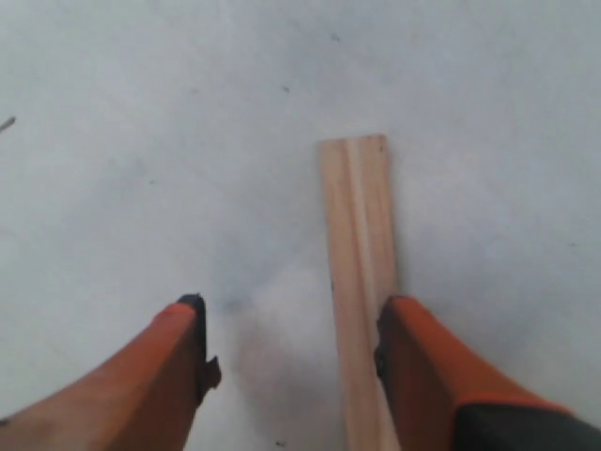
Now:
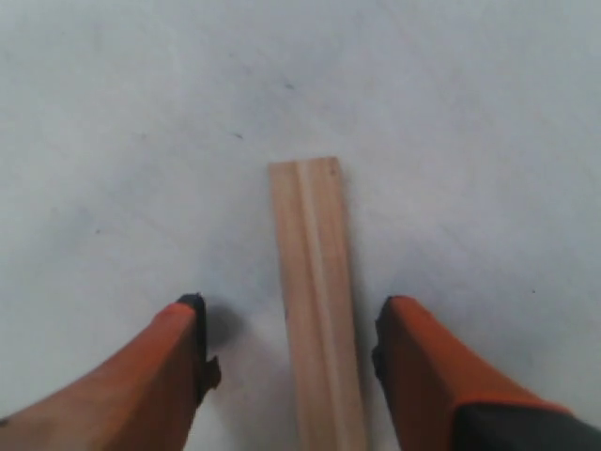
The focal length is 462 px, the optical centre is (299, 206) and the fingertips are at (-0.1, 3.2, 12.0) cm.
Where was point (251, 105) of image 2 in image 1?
[298, 58]
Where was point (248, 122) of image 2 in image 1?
[295, 75]
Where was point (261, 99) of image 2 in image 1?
[308, 52]
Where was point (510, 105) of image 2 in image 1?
[556, 57]
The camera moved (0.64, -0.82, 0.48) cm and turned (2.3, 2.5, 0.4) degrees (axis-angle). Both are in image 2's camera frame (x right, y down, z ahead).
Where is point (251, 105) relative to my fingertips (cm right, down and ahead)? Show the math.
Match in image 1: (298, 58)
Lens distortion: small
With the camera's turn undone = (298, 58) rotated by (-2.3, -2.5, -0.4) degrees = (277, 78)
Shift in y = 78 - 105 = -27 px
Pixels from centre = 78 - 206 = -128 px
Depth = (focal length · move down - pixels from centre · move ahead) / shift = (462 · (-0.82) - (-128) · 0.48) / (-27) = (-378.84 - (-61.44)) / (-27) = -317.4 / (-27) = 11.8 cm
Right of the camera = (x - centre x) · depth / focal length = (251 - 299) · 11.8 / 462 = -1.2 cm
Down from the camera = (y - centre y) · depth / focal length = (105 - 206) · 11.8 / 462 = -2.6 cm
From the fingertips = (right, down, depth) - fingertips = (-1.2, -2.6, 11.8) - (-0.1, 3.2, 12.0) = (-1.1, -5.8, -0.2) cm
If I closed now, would that point be between the fingertips? no
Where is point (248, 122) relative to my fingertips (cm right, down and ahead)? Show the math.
Match in image 1: (295, 75)
Lens distortion: small
With the camera's turn undone = (295, 75) rotated by (-2.3, -2.5, -0.4) degrees = (274, 95)
Shift in y = 95 - 122 = -27 px
Pixels from centre = 95 - 206 = -111 px
Depth = (focal length · move down - pixels from centre · move ahead) / shift = (462 · (-0.82) - (-111) · 0.48) / (-27) = (-378.84 - (-53.28)) / (-27) = -325.56 / (-27) = 12.1 cm
Right of the camera = (x - centre x) · depth / focal length = (248 - 299) · 12.1 / 462 = -1.3 cm
Down from the camera = (y - centre y) · depth / focal length = (122 - 206) · 12.1 / 462 = -2.2 cm
From the fingertips = (right, down, depth) - fingertips = (-1.3, -2.2, 12.1) - (-0.1, 3.2, 12.0) = (-1.2, -5.4, 0.1) cm
If I closed now, would that point be between the fingertips? no
